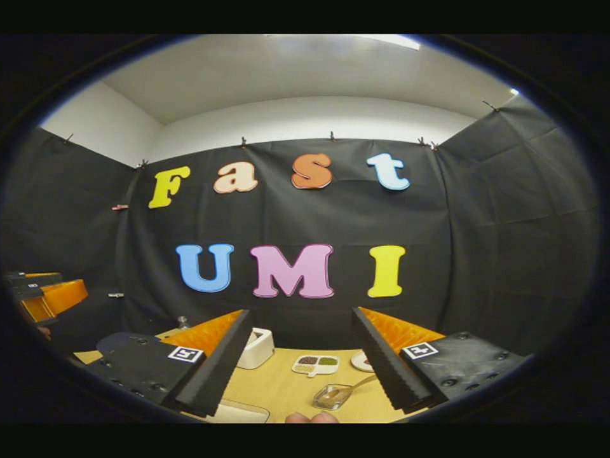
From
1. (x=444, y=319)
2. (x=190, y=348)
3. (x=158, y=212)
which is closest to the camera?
(x=190, y=348)

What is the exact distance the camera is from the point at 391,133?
0.877 metres

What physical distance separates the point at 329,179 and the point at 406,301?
714 millimetres

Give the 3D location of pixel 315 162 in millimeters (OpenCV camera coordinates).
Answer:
(51, -356, 857)

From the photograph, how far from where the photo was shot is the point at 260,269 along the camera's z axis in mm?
793

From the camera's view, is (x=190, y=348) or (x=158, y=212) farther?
(x=158, y=212)

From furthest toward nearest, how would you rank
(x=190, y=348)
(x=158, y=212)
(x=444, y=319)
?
(x=158, y=212) > (x=444, y=319) > (x=190, y=348)

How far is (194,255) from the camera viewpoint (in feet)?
2.744

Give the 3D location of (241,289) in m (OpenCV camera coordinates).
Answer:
(-0.282, 0.300, 0.789)

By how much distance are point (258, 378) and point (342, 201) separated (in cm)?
86.3

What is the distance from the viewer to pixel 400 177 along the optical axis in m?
0.811

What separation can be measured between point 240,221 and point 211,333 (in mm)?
792

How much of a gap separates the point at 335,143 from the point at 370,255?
2.082 feet

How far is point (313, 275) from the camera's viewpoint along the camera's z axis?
769mm

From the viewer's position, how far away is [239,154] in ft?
2.974

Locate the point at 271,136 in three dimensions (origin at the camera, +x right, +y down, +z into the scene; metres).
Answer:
(-0.181, -0.590, 0.937)

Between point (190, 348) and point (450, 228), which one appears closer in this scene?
point (190, 348)

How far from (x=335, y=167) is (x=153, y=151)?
125.2 centimetres

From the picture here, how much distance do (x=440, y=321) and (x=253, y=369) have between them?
911 millimetres

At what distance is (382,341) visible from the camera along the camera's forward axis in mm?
82

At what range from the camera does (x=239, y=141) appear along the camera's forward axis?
943 mm

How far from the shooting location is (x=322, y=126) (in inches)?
36.23

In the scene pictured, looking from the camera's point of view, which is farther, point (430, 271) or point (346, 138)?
point (346, 138)
